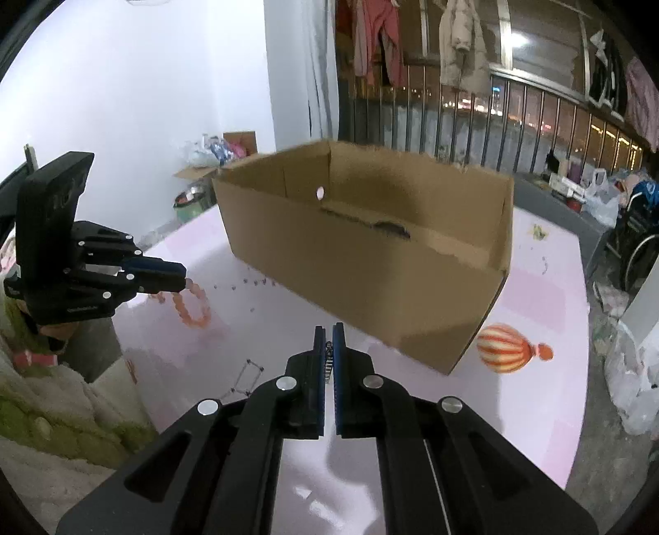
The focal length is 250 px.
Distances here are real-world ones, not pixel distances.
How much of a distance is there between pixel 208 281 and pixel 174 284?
11.6cm

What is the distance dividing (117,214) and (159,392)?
1550 mm

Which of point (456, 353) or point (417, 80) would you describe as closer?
point (456, 353)

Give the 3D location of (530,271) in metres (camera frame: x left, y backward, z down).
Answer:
(-0.287, -0.270, -0.002)

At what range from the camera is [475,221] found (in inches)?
11.55

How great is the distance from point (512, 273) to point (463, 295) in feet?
0.714

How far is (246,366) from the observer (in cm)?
20.3

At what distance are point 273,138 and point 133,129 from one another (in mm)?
875

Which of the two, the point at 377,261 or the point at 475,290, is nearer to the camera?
the point at 475,290

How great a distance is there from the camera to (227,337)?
0.749ft

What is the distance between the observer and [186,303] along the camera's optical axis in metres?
0.267

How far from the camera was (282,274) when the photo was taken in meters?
0.262

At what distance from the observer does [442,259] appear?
0.130m

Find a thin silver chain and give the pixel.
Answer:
(328,362)

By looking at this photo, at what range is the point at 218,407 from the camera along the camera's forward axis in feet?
0.207

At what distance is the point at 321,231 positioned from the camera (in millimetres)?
183

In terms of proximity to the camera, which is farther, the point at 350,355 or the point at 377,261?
the point at 377,261

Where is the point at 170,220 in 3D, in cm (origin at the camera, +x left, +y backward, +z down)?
(104.4, -144.5, -35.7)
